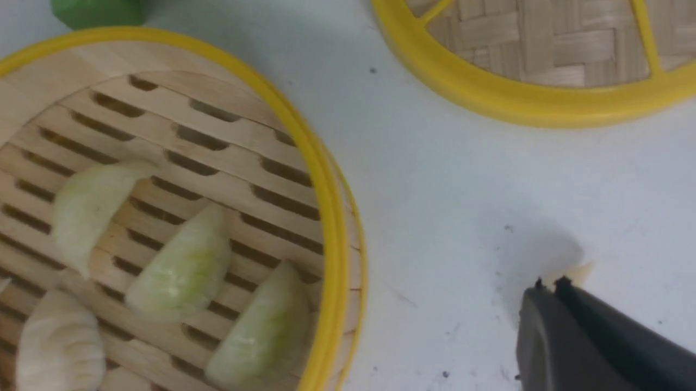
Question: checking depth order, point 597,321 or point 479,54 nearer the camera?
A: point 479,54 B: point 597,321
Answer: B: point 597,321

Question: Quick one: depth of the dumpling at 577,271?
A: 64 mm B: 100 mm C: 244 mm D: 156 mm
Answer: C: 244 mm

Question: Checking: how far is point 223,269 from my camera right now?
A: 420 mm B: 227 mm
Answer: B: 227 mm

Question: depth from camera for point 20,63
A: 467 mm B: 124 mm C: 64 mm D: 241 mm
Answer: D: 241 mm

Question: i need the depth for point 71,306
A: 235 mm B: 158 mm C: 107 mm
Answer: A: 235 mm

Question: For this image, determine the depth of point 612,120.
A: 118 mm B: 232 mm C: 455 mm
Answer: B: 232 mm

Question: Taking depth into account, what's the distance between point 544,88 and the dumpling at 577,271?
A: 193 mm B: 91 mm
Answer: B: 91 mm

